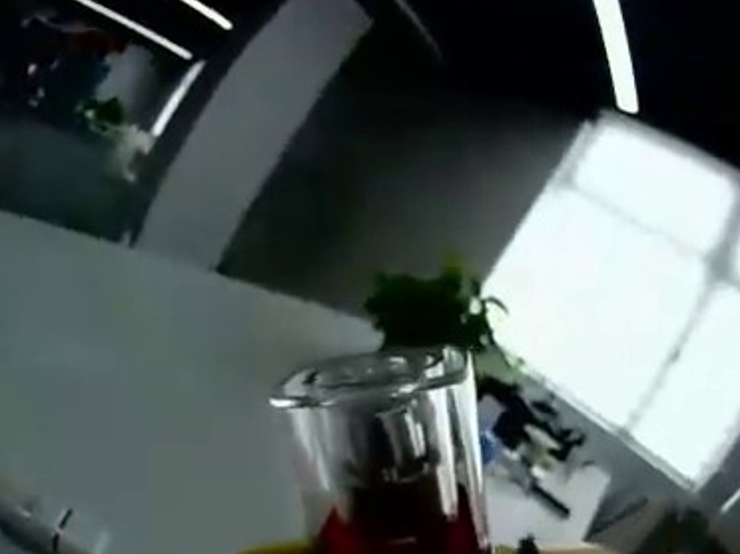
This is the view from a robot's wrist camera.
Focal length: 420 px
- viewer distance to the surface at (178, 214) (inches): 100.9
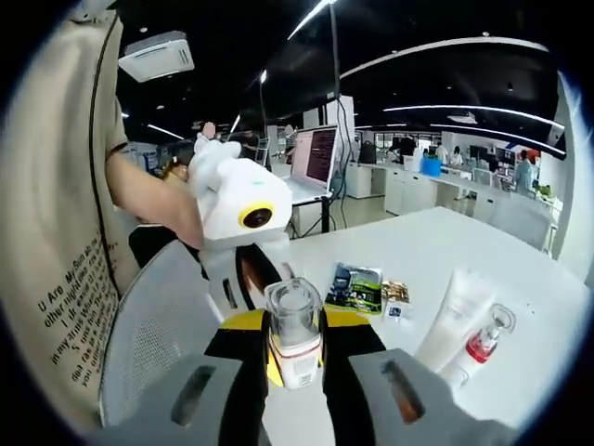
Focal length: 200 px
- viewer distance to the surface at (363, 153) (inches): 132.3
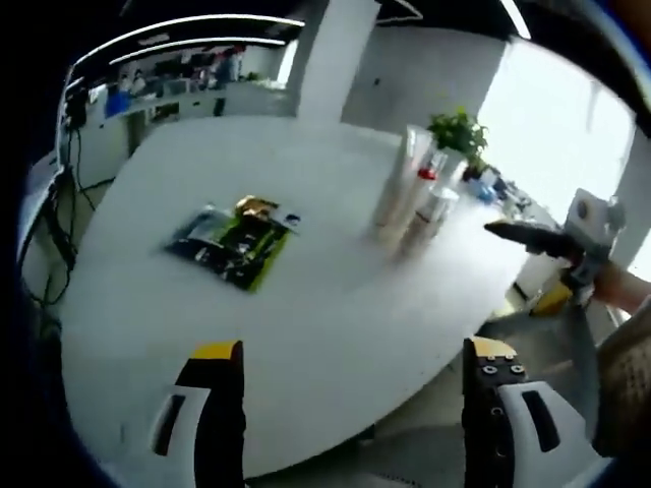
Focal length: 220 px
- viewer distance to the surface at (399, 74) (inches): 83.9
